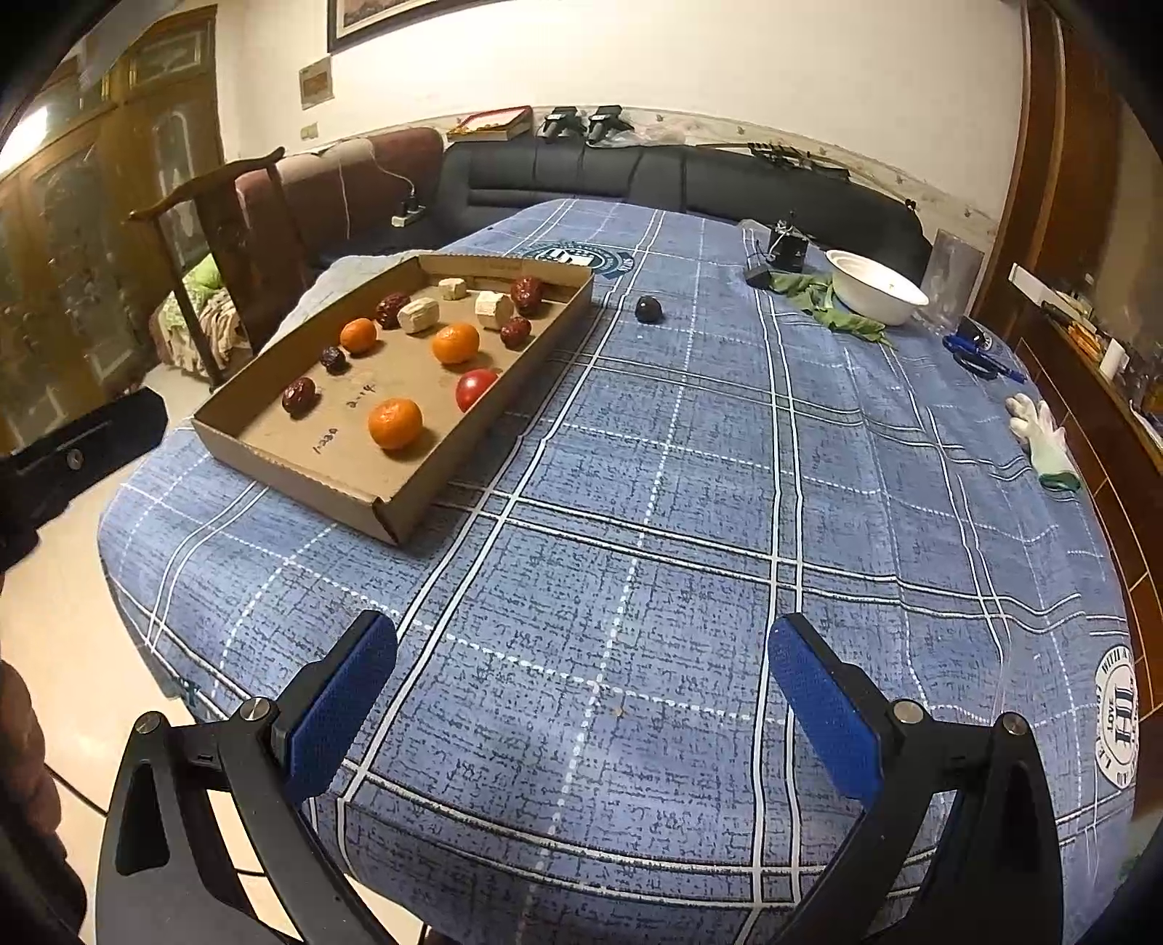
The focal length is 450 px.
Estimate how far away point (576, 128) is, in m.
1.22
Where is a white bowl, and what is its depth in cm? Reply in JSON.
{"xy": [878, 293], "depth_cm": 38.7}
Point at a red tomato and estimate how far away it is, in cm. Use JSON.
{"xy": [470, 385], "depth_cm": 26.0}
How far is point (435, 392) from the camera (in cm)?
28.9
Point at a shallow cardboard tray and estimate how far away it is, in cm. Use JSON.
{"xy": [325, 461], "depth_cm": 24.2}
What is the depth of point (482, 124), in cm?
126.8
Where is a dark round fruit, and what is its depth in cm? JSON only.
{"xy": [648, 310], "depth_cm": 36.7}
